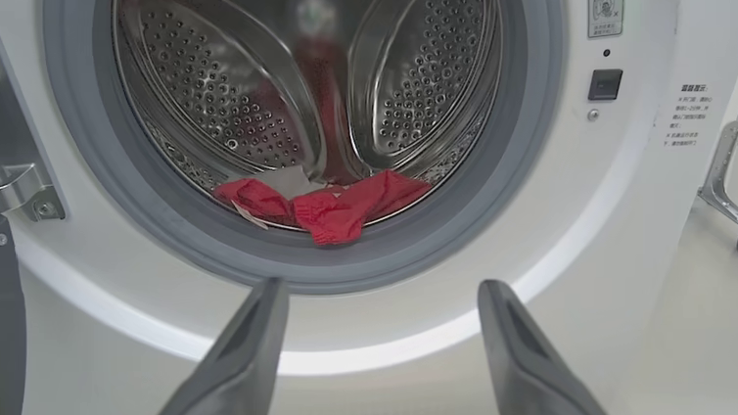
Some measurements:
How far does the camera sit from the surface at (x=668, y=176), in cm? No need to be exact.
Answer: 35
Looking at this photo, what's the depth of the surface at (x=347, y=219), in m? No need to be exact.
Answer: 0.43
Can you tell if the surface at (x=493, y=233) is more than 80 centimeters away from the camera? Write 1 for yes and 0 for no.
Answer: 0
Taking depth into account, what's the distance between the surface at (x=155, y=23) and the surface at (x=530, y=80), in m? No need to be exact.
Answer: 0.52
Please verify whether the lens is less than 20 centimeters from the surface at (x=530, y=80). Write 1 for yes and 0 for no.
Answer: 0
